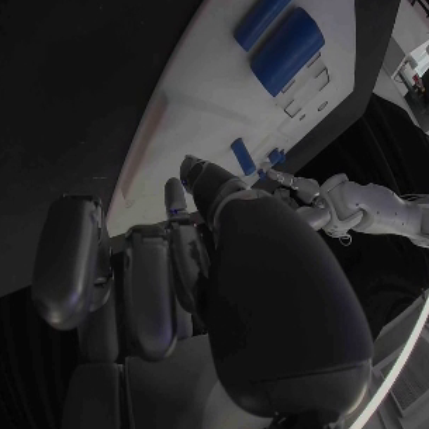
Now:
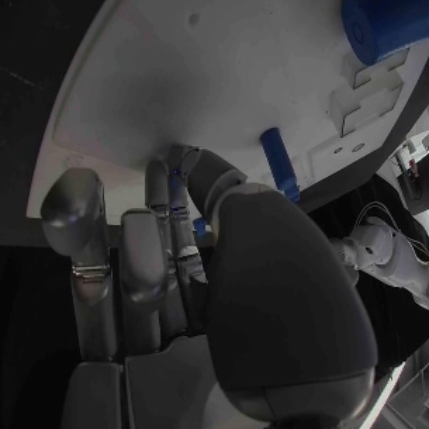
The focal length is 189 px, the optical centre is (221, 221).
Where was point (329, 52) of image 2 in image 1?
[256, 86]
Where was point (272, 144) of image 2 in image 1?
[238, 148]
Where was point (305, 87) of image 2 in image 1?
[250, 107]
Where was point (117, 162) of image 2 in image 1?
[156, 192]
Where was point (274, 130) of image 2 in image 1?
[239, 139]
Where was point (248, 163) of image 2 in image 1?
[230, 159]
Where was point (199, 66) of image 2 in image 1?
[184, 143]
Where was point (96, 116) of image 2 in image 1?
[145, 181]
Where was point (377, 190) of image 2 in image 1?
[384, 113]
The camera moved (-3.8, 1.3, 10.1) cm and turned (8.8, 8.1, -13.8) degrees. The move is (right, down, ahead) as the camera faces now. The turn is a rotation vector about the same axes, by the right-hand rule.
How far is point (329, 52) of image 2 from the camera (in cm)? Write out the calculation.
Match in image 1: (256, 86)
Lens distortion: too large to triangulate
Depth ~ 9.2 cm
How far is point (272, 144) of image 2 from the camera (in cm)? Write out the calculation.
Match in image 1: (238, 148)
Lens distortion: too large to triangulate
Depth ~ 13.1 cm
